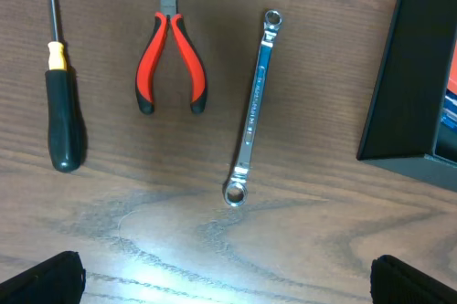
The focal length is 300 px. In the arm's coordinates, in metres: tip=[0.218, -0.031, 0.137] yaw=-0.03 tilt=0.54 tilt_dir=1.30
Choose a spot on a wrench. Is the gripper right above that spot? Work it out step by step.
Wrench: pixel (236, 186)
Spot straight below the gripper: (202, 218)
Gap right in the image ≈ 0.027 m
Gap up in the image ≈ 0.026 m
Image right, in the arm's axes = (cos(yaw), sin(yaw)) = (cos(-0.03), sin(-0.03)) = (1.000, -0.030)
Image up, in the arm's axes = (-sin(yaw), cos(yaw)) = (0.030, 1.000)
Move = gap right × image right + gap up × image up = 0.027 × (1.000, -0.030) + 0.026 × (0.030, 1.000) = (0.028, 0.025) m
Target = tip + move = (0.218, -0.031) + (0.028, 0.025) = (0.246, -0.006) m
Length of the move = √(0.028² + 0.025²) = 0.038 m
Lined up (within 0.02 m)? 0.038 ≥ 0.02, so no
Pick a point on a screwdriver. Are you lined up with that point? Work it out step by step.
Screwdriver: pixel (65, 132)
Spot straight below the gripper: (202, 218)
Gap right in the image ≈ -0.100 m
Gap up in the image ≈ 0.064 m
Image right, in the arm's axes = (cos(yaw), sin(yaw)) = (cos(-0.03), sin(-0.03)) = (1.000, -0.030)
Image up, in the arm's axes = (-sin(yaw), cos(yaw)) = (0.030, 1.000)
Move = gap right × image right + gap up × image up = -0.100 × (1.000, -0.030) + 0.064 × (0.030, 1.000) = (-0.098, 0.067) m
Target = tip + move = (0.218, -0.031) + (-0.098, 0.067) = (0.120, 0.036) m
Length of the move = √((-0.098)² + 0.067²) = 0.119 m
Lined up (within 0.02 m)? 0.119 ≥ 0.02, so no
